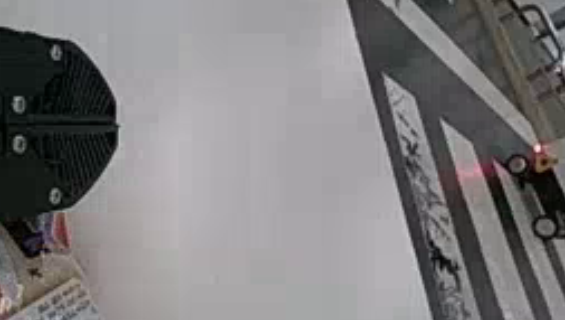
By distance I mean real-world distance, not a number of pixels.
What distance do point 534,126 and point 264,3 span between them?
6.705m

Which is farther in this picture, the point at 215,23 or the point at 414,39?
the point at 414,39

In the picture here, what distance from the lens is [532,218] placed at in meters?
4.208

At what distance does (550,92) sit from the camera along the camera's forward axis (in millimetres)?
6535

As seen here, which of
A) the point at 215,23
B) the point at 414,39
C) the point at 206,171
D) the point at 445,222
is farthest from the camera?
the point at 414,39

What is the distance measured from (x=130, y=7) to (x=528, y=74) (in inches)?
307.75

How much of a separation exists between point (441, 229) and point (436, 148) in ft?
2.114

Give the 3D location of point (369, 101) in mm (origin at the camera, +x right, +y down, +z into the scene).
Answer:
(96, -65, 537)

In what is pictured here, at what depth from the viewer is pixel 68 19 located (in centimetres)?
25.7

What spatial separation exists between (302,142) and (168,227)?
162mm

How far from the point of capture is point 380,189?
46.7 cm

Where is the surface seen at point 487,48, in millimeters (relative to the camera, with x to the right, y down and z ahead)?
(2638, -1445, 6215)

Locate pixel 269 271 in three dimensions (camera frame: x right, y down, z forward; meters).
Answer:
(-0.009, 0.068, 0.302)

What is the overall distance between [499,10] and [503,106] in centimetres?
352.8

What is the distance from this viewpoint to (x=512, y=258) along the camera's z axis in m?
3.289

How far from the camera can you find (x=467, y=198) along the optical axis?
3.104 metres

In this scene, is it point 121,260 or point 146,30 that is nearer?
point 121,260

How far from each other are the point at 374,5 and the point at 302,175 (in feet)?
10.506

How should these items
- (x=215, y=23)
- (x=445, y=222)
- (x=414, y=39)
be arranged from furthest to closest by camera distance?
(x=414, y=39) > (x=445, y=222) > (x=215, y=23)

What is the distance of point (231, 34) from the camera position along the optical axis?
0.375 m

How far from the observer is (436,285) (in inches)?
88.94

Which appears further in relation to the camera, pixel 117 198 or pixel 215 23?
pixel 215 23

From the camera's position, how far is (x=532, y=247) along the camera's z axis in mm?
3805
